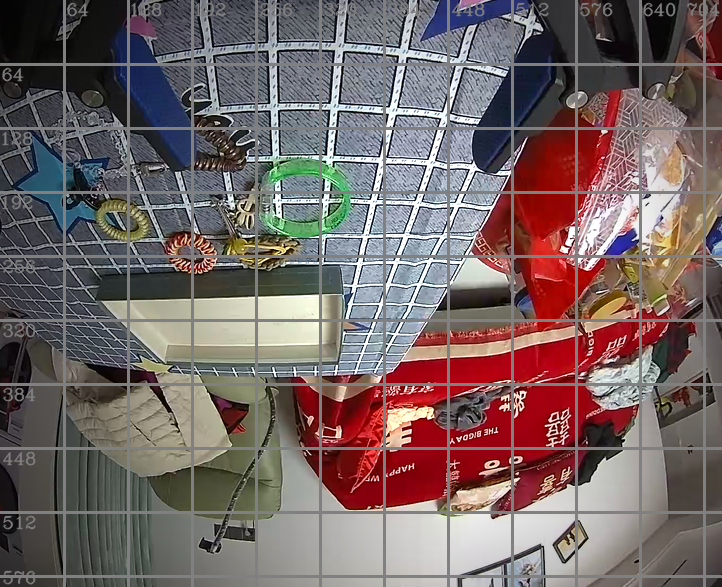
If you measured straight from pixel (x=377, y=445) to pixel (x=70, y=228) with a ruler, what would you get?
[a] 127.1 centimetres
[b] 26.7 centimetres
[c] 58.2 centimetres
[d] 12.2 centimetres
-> a
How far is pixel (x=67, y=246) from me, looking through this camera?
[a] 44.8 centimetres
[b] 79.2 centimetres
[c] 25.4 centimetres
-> c
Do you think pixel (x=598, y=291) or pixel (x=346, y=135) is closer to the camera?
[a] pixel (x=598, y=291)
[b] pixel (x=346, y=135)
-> b
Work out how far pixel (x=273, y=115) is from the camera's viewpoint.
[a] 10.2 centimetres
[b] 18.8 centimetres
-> b
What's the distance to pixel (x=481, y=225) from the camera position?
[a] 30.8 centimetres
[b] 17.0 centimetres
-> a
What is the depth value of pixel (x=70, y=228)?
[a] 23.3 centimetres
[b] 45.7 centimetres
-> a
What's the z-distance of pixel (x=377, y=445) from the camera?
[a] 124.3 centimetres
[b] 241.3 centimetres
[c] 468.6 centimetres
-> a
